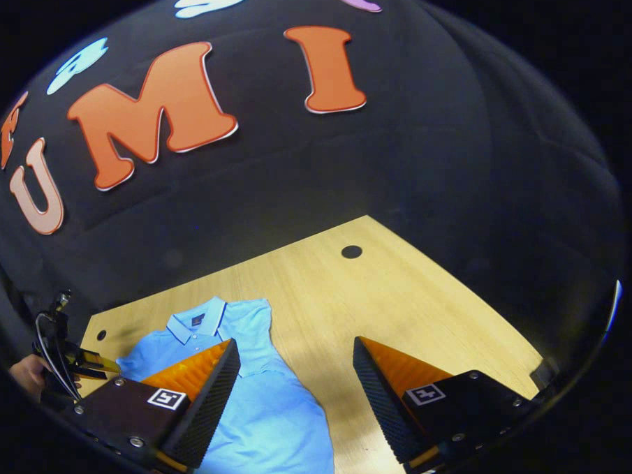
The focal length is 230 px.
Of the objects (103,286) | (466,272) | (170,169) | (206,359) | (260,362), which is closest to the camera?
(206,359)

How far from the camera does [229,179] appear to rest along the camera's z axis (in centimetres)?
44.9

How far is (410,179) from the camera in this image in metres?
0.640

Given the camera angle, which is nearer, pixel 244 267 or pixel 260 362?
pixel 260 362

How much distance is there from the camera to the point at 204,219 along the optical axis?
0.482 m

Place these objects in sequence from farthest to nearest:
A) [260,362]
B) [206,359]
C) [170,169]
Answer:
1. [170,169]
2. [260,362]
3. [206,359]

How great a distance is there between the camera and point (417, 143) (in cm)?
56.2

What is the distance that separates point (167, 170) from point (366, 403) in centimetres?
59.3

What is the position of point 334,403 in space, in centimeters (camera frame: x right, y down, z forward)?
(3.5, 26.3, 23.1)

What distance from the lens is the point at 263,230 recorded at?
56.8 cm

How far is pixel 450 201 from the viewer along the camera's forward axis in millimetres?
630

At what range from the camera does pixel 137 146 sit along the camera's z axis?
12.29 inches

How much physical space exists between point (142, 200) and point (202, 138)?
0.691ft

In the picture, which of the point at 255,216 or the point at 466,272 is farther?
the point at 466,272

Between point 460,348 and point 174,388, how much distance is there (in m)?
0.372

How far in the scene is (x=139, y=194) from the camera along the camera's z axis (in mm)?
373

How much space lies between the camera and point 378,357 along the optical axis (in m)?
0.110

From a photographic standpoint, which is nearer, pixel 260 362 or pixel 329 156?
pixel 260 362

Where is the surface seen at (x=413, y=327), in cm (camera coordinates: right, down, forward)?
(16.8, 16.9, 32.3)

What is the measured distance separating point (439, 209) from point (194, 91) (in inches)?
30.63

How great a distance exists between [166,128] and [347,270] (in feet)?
1.723

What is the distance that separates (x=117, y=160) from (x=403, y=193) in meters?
0.783

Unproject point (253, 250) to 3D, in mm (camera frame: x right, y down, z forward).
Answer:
(-172, 41, 594)
